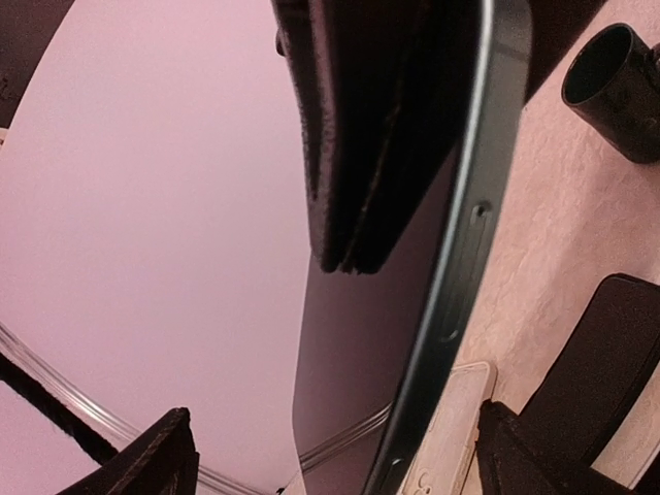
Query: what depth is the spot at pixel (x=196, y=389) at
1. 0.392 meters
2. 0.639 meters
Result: 2.
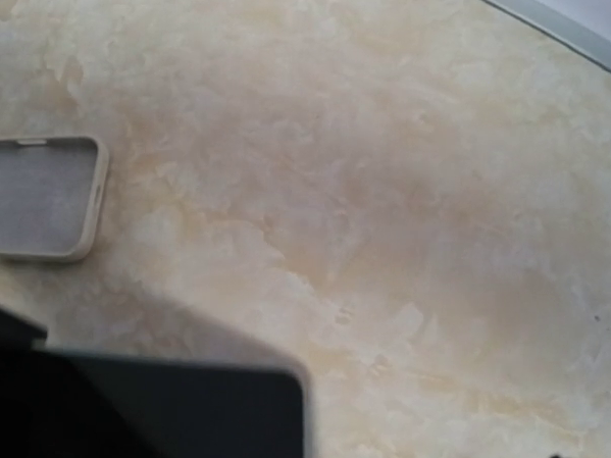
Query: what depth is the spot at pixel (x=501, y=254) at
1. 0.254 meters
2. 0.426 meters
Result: 1.
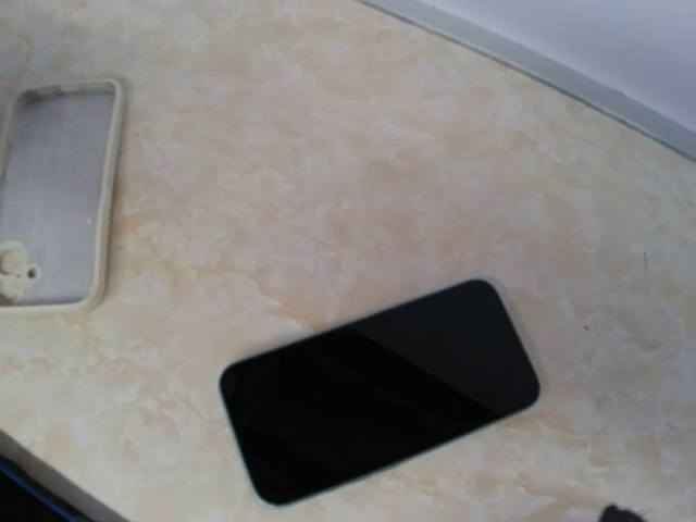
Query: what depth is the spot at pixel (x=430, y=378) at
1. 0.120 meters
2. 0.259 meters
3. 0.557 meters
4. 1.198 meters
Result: 2.
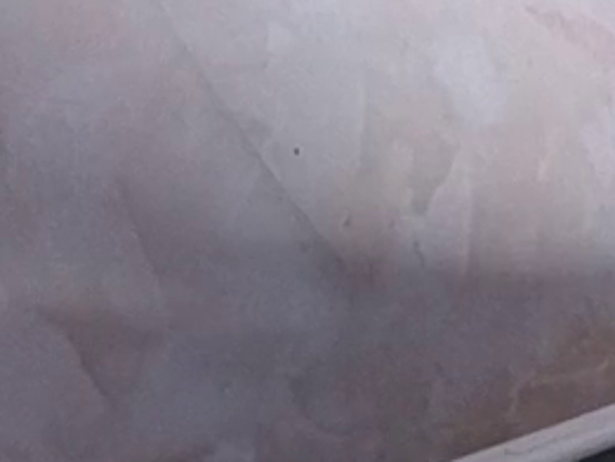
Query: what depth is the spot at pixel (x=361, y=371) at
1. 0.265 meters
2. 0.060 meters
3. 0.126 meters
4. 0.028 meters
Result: 3.
